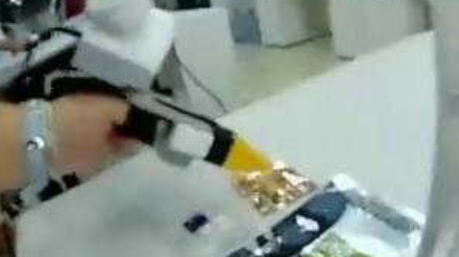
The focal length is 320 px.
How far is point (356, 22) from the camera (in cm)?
256.1
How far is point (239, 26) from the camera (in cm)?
389.1
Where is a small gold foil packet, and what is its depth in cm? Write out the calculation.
Position in the image: (273, 190)
Opposite edges: (245, 197), (303, 175)
Apparent span = √((303 - 245)² + (197 - 175)²) = 62 px
Physical span ≈ 6.2 cm
Depth = focal length · physical span / apparent span = 320 · 6.2 / 62 = 32.0 cm
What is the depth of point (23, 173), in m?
0.21
